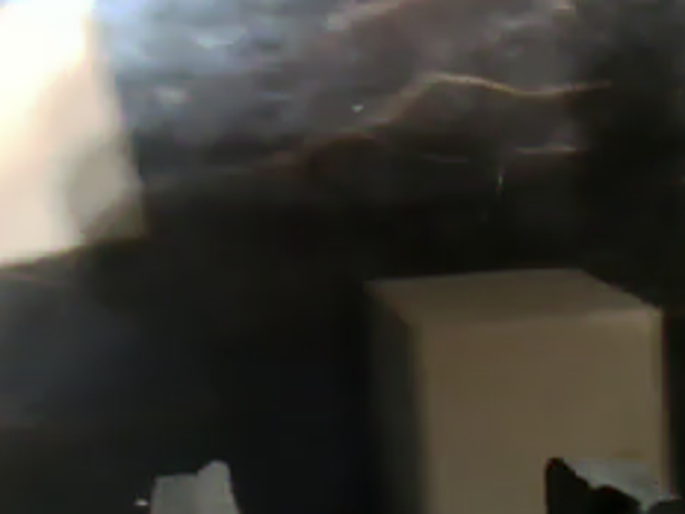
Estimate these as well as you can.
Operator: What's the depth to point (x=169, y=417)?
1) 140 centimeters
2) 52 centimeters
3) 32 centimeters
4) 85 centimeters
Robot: 3
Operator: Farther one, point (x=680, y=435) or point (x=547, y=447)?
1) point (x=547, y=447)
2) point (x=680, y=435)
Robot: 2
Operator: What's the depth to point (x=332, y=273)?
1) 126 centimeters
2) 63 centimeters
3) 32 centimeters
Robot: 3
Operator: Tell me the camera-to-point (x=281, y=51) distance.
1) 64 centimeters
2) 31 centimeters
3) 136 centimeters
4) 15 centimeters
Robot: 2
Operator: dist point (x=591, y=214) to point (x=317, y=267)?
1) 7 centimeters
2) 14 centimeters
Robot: 1
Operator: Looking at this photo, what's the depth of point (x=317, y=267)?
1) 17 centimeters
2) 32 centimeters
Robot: 2
